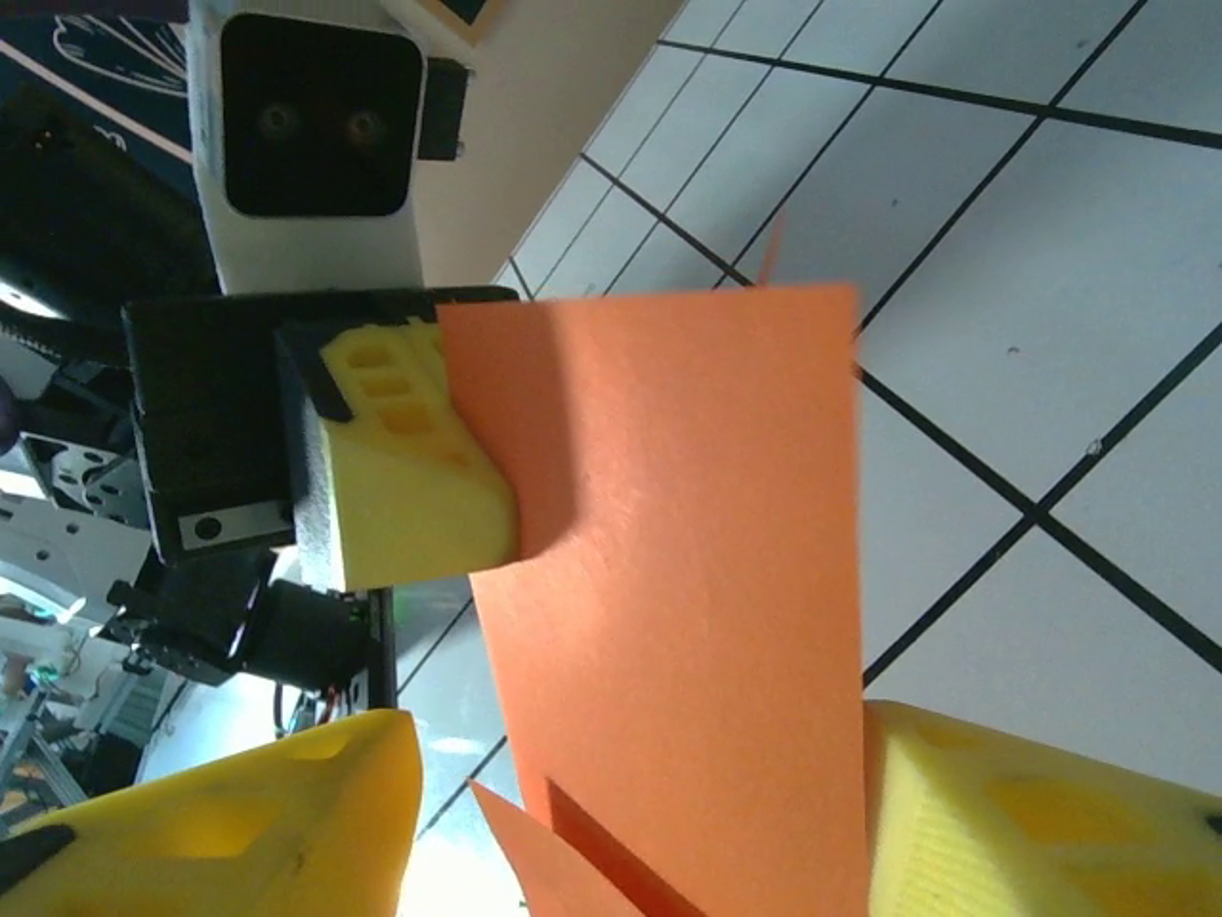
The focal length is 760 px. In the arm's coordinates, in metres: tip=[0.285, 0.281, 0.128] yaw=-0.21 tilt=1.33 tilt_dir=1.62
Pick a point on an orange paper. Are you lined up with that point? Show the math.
Orange paper: at (673, 631)
Where the gripper would land if lowered straight down: (702, 773)
Error right in the image ≈ 0.006 m (as if seen from straight overhead; perspective puts the point's pixel left of the landing spot)
Error up in the image ≈ 0.014 m
Image right, in the arm's axes = (cos(yaw), sin(yaw)) = (cos(-0.21), sin(-0.21)) = (0.978, -0.208)
Image up, in the arm's axes = (-sin(yaw), cos(yaw)) = (0.208, 0.978)
Move = error right × image right + error up × image up = 0.006 × (0.978, -0.208) + 0.014 × (0.208, 0.978) = (0.009, 0.012) m
Target = tip + move = (0.285, 0.281) + (0.009, 0.012) = (0.294, 0.293) m
Distance to move = √(0.009² + 0.012²) = 0.015 m
Lined up (within 0.02 m)? 0.015 < 0.02, so yes
